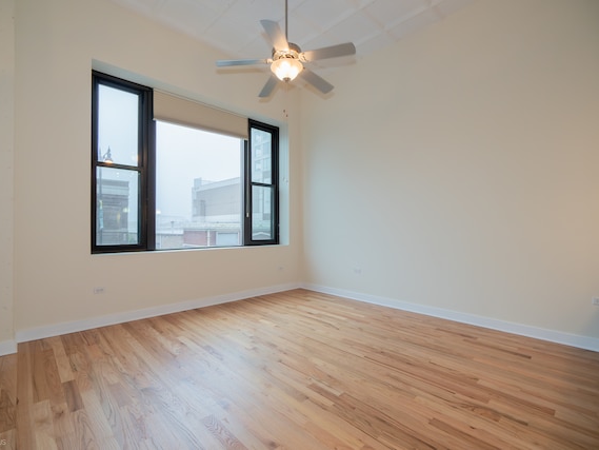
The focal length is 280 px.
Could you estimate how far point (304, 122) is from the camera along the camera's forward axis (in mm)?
5192

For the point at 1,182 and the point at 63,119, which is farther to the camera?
the point at 63,119

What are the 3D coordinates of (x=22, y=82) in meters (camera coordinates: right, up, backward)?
(-2.71, 1.39, -2.61)

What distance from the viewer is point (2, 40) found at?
2.36 m

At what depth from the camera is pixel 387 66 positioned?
13.4 ft

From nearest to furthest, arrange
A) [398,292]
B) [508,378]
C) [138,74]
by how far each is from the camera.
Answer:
[508,378] → [138,74] → [398,292]

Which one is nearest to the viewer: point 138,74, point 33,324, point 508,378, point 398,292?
point 508,378

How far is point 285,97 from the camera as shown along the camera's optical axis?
502 centimetres

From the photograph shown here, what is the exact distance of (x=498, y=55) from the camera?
3.23 metres

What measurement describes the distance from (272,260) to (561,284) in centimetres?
366

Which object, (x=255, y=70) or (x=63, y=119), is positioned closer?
(x=63, y=119)

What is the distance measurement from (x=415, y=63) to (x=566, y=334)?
3.58 m

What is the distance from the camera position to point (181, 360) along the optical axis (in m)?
2.32

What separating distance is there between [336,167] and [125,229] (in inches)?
129

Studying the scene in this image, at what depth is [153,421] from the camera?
159 cm

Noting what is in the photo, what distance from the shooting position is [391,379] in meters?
2.13

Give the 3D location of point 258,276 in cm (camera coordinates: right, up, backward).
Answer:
(-70, -86, -463)

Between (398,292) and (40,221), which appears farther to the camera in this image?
(398,292)

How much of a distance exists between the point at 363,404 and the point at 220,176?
12.3 feet

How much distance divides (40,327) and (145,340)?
3.56 ft

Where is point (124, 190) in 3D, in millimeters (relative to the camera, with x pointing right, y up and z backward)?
(-2240, 444, -3461)

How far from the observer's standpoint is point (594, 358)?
256 centimetres

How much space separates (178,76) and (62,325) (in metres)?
3.27
